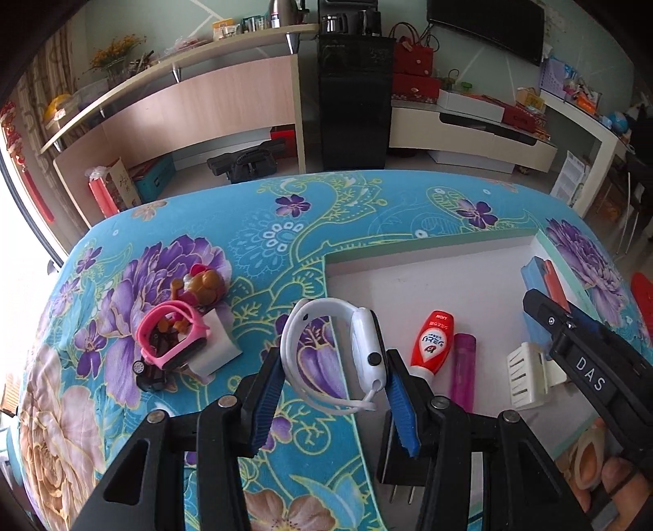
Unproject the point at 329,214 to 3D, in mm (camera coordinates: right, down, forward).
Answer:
(-3, -86, 285)

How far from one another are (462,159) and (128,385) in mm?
1678

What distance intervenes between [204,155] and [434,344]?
1.691 m

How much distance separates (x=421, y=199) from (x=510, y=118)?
151.1cm

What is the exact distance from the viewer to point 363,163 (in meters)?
1.158

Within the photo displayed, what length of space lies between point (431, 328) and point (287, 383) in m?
0.119

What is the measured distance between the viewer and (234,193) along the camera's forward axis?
1.071 feet

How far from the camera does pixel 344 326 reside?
8.16 inches

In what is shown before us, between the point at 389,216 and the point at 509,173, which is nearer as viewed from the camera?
the point at 389,216

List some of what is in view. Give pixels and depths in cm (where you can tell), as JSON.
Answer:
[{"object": "white smartwatch", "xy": [359, 351], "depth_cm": 10.7}, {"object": "black plug adapter", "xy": [402, 466], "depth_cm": 11.8}, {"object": "pink tube", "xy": [463, 372], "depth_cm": 16.8}, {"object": "floral cloth", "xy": [123, 409]}, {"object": "white tray", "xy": [408, 282], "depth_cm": 23.2}, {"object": "white block", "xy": [216, 347], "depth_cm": 17.4}]

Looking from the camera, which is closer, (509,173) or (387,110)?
(387,110)

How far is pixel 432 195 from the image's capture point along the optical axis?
0.309 m

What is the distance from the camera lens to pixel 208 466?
48mm

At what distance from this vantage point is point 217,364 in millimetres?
180

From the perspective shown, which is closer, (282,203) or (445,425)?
(445,425)

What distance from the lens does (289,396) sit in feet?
0.578

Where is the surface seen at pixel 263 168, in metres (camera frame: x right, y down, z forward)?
(-0.330, -0.576, 1.082)

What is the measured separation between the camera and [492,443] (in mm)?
60
